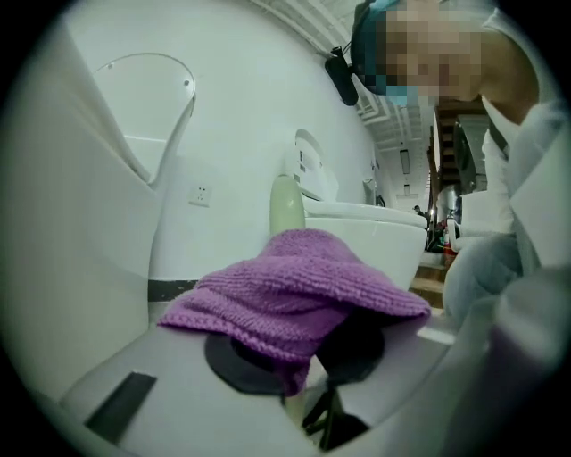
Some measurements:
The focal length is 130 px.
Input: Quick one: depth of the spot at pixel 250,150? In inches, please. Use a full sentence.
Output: The z-distance from the camera to the spot at pixel 250,150 is 24.6 inches.
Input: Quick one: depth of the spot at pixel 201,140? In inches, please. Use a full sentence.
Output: The z-distance from the camera to the spot at pixel 201,140 is 18.6 inches.
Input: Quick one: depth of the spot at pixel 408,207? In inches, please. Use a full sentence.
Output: The z-distance from the camera to the spot at pixel 408,207 is 148.8 inches.
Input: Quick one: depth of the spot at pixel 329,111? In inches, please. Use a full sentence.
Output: The z-distance from the camera to the spot at pixel 329,111 is 44.2 inches.
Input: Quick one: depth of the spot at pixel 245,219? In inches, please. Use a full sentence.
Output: The z-distance from the camera to the spot at pixel 245,219 is 25.0 inches.
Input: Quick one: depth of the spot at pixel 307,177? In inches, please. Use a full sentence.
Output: The z-distance from the camera to the spot at pixel 307,177 is 29.4 inches.
